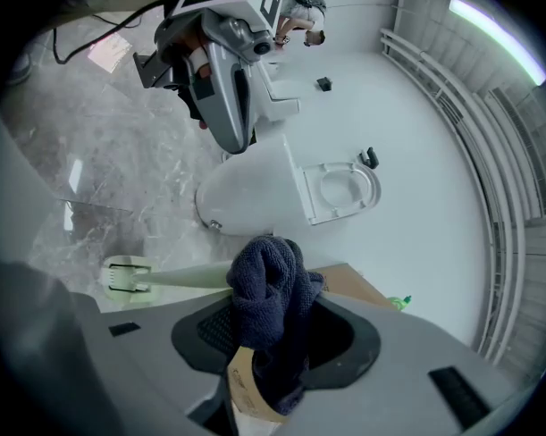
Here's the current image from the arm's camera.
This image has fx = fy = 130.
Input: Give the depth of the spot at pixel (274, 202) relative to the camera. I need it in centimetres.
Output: 41.9 centimetres
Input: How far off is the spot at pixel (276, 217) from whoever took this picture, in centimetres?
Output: 47.4 centimetres
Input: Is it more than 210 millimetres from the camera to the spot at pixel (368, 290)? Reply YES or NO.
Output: YES
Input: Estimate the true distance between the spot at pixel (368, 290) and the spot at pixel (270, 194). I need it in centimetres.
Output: 50.3 centimetres
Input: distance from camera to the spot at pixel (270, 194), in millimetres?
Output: 404 millimetres
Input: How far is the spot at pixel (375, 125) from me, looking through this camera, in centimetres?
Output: 96.1 centimetres
